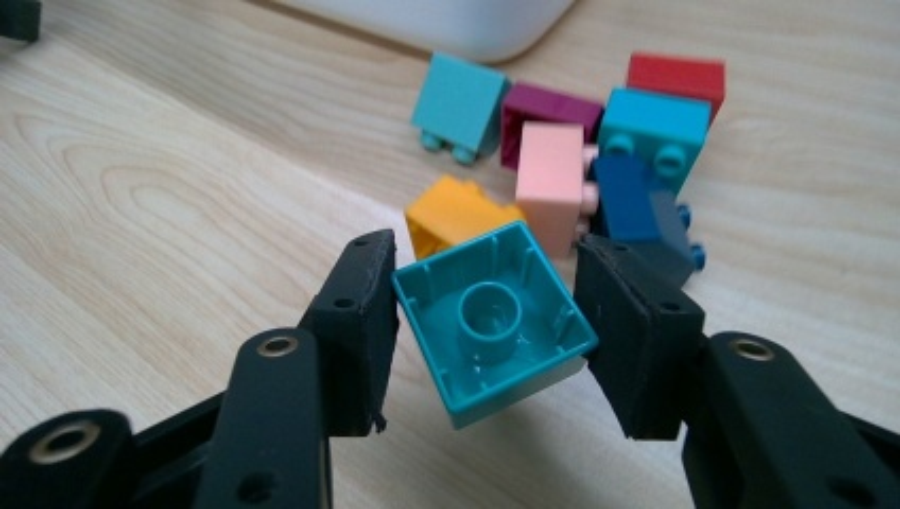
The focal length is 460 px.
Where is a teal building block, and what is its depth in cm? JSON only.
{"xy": [463, 88], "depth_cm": 17.1}
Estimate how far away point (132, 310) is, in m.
0.162
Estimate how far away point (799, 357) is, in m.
0.134
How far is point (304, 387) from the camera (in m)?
0.062
